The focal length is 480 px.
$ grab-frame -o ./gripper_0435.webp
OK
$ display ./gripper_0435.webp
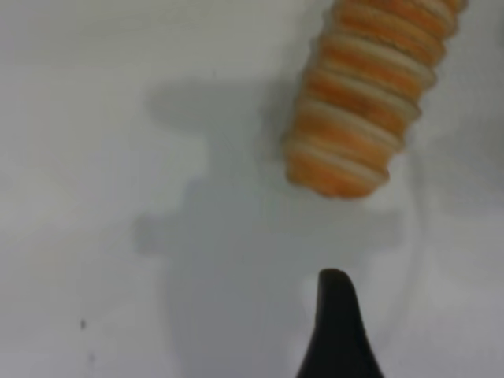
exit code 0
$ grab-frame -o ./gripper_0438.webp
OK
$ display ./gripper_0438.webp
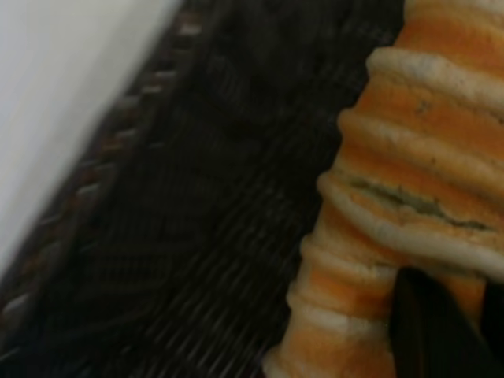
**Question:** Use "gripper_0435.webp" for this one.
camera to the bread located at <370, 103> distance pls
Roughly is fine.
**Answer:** About 246 millimeters.

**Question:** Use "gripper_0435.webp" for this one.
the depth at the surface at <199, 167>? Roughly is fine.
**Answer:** About 289 millimeters.

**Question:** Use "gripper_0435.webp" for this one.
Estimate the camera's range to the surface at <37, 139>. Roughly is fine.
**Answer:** About 286 millimeters.

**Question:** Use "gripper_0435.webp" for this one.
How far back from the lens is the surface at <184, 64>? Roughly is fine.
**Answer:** About 283 millimeters.

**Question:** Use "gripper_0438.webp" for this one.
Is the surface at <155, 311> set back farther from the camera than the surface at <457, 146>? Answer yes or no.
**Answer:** Yes.

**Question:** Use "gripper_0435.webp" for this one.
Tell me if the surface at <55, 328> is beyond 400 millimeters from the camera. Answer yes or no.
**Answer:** No.

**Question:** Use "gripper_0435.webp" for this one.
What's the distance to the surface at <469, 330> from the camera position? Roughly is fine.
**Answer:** About 300 millimeters.

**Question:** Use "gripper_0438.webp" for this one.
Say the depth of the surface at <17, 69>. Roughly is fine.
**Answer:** About 278 millimeters.

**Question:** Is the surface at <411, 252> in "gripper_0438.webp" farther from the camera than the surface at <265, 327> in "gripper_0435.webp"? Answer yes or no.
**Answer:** No.

